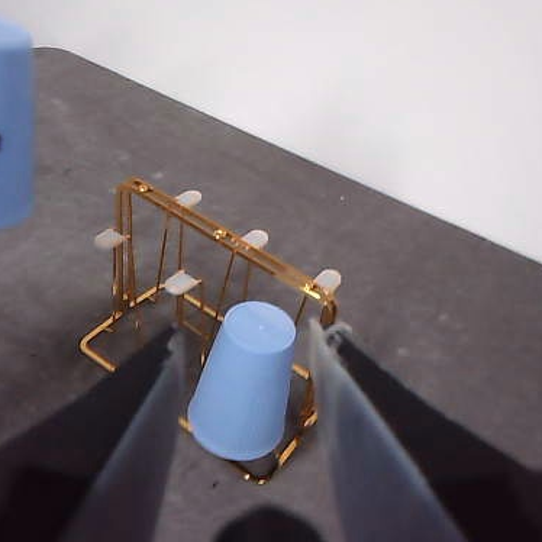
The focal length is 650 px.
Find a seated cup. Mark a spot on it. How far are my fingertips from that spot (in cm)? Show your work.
Where the fingertips would meet: pixel (258, 341), depth ≈ 13.4 cm
Seated cup: pixel (245, 377), depth ≈ 48.1 cm
Ahead = object depth - fingertip depth = 48.1 - 13.4 = 34.7 cm
Right of the fingertips ≈ -1.0 cm
Down from the fingertips ≈ 9.4 cm
Straight-line distance = sqrt(ahead^2 + right^2 + down^2) = sqrt(34.7^2 + (-1.0)^2 + 9.4^2) = 36.0 cm
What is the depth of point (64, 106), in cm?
99.4
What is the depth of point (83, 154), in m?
0.898
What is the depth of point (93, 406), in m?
0.093
